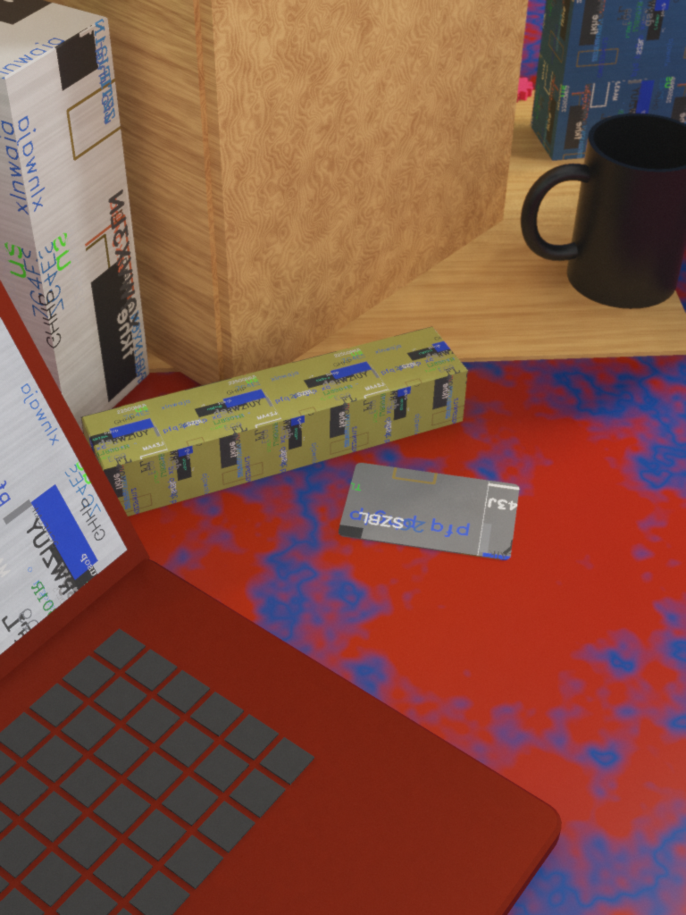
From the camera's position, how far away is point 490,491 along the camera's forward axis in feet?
2.142

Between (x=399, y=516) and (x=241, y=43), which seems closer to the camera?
(x=241, y=43)

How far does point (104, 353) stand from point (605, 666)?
0.302m

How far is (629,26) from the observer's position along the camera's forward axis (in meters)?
0.837

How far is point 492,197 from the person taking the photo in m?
0.815

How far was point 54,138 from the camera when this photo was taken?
1.875ft

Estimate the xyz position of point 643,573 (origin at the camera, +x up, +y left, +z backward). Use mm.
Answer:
(-56, -146, -614)

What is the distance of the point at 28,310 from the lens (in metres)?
0.618

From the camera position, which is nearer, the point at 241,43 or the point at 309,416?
the point at 241,43

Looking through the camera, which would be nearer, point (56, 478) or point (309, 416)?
point (56, 478)

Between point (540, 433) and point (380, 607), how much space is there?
0.501 ft

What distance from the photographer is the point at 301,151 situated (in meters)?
0.644

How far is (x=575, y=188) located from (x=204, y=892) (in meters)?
0.566

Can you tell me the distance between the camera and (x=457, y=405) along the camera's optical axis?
2.243ft

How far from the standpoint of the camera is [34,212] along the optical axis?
57.7cm

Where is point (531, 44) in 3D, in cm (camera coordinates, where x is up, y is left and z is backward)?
(34.0, -15.5, -104.2)

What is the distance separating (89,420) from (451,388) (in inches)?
7.46
